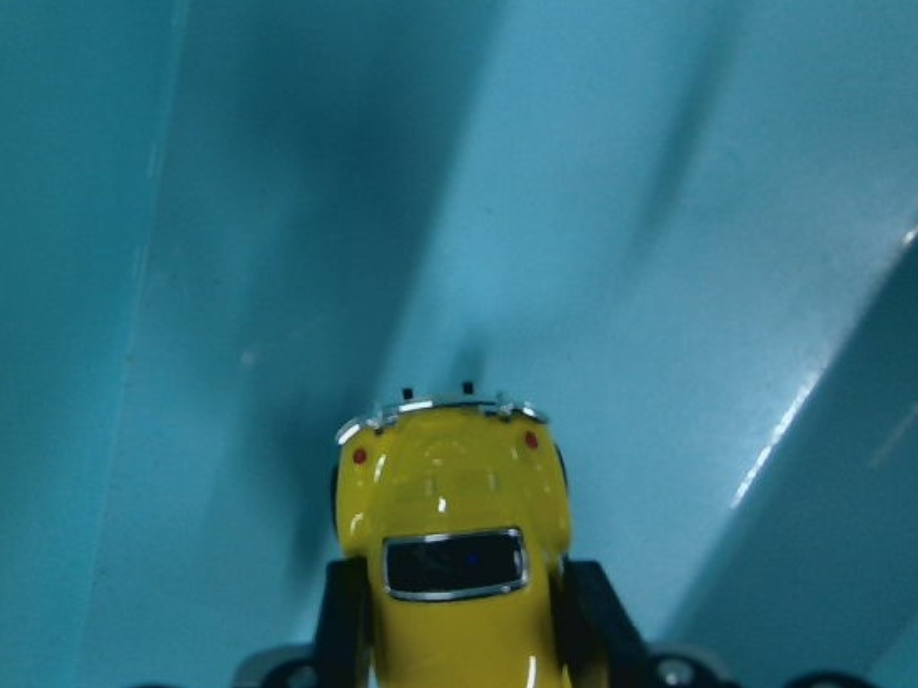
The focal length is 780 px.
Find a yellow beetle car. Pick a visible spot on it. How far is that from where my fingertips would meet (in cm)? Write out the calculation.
Where the fingertips would meet: pixel (464, 605), depth ≈ 16.0 cm
Yellow beetle car: pixel (449, 485), depth ≈ 13.7 cm
Ahead = object depth − fingertip depth = 13.7 − 16.0 = -2.3 cm
Right of the fingertips ≈ -0.4 cm
Down from the fingertips ≈ -3.0 cm
Total distance = √(ahead² + right² + down²) = √((-2.3)² + (-0.4)² + (-3.0)²) = 3.8 cm
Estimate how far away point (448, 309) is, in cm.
17.7
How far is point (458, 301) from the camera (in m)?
0.18
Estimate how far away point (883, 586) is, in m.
0.20
